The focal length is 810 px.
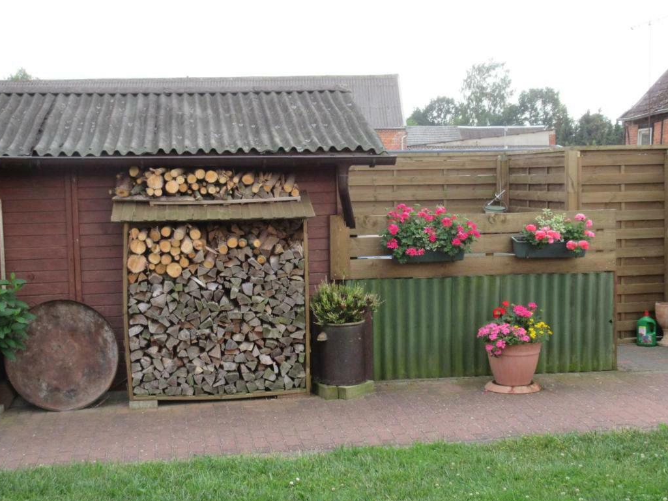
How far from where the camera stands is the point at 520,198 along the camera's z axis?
38.3 feet

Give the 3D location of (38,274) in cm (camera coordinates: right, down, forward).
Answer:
(-296, 24, 812)

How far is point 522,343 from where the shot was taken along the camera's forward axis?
8.16 metres

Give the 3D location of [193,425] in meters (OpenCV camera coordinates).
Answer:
(-1.26, 1.56, 7.28)

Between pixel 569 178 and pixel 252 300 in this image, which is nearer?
pixel 252 300

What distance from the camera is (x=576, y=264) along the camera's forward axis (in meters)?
9.03

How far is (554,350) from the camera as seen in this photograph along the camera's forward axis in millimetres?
9036

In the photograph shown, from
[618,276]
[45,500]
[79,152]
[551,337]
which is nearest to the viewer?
[45,500]

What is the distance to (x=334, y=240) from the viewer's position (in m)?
8.54

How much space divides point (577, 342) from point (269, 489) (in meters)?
4.87

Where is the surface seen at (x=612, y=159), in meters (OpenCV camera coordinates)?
(3.68, -1.20, 10.65)

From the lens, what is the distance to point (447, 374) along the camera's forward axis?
350 inches

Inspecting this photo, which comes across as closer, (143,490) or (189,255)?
(143,490)

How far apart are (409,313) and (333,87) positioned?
9.34 ft

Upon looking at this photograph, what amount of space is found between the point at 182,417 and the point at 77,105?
361cm

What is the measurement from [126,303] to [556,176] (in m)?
5.86

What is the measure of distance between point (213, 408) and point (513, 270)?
11.8ft

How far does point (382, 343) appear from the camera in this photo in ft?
28.7

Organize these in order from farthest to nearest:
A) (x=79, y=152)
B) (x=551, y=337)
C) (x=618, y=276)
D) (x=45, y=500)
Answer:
1. (x=618, y=276)
2. (x=551, y=337)
3. (x=79, y=152)
4. (x=45, y=500)

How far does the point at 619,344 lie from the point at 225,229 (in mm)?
5853

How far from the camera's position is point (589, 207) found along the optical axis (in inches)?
422

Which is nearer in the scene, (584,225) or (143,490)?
(143,490)

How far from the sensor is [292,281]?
8.09 meters
